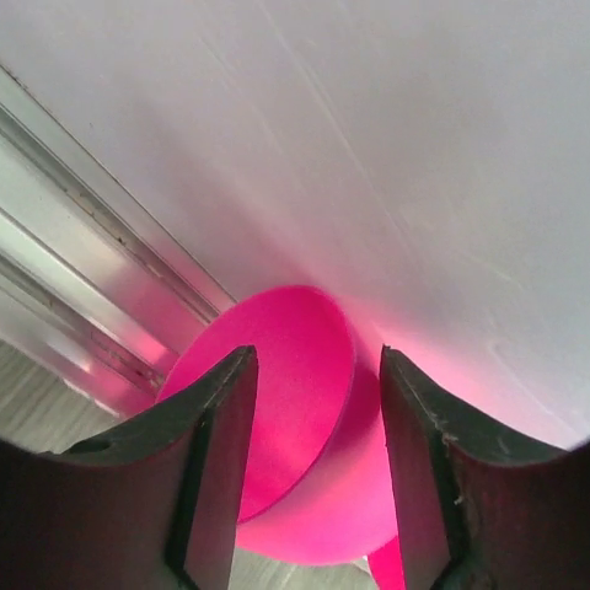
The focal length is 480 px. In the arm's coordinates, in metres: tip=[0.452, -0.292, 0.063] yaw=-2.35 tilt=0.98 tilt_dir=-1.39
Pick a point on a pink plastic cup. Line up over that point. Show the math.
Pink plastic cup: pixel (318, 498)
Going straight down, the gripper lands at: (277, 347)
Gap right in the picture ≈ -0.015 m (measured parallel to the ground, though from here the point appears right of the landing spot)
Gap up in the picture ≈ -0.033 m
Picture right, in the arm's axes = (cos(yaw), sin(yaw)) = (cos(-2.35), sin(-2.35)) = (-0.703, -0.711)
Picture up, in the arm's axes = (-sin(yaw), cos(yaw)) = (0.711, -0.703)
Move = gap right × picture right + gap up × picture up = -0.015 × (-0.703, -0.711) + (-0.033) × (0.711, -0.703) = (-0.013, 0.034) m
Target = tip + move = (0.452, -0.292) + (-0.013, 0.034) = (0.439, -0.258) m
Length of the move = √((-0.013)² + 0.034²) = 0.036 m
Already lined up (within 0.02 m)? 0.036 ≥ 0.02, so no
